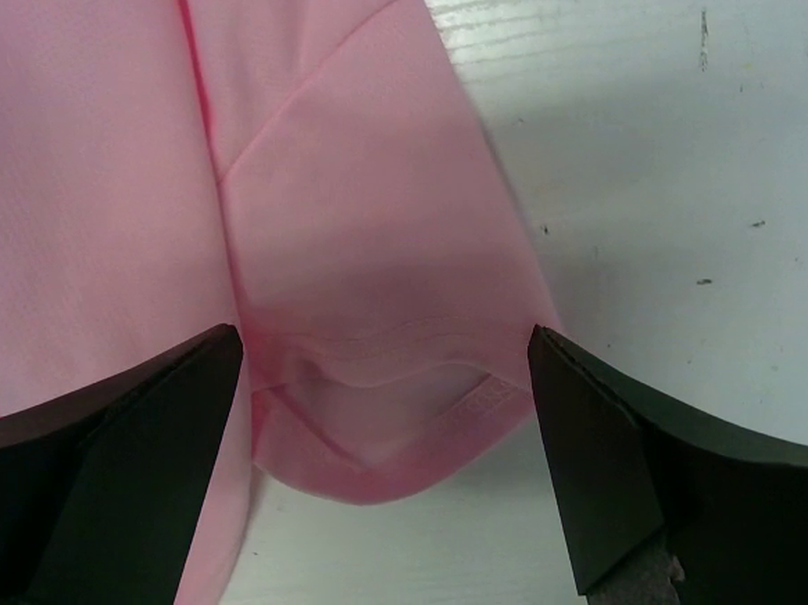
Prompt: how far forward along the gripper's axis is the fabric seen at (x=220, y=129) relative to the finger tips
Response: 1.7 inches from the fingertips.

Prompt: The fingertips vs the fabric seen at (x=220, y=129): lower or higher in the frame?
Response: In the frame, the fingertips appear lower than the fabric seen at (x=220, y=129).

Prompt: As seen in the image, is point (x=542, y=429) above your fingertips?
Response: No.

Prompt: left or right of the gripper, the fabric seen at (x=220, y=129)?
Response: The answer is left.

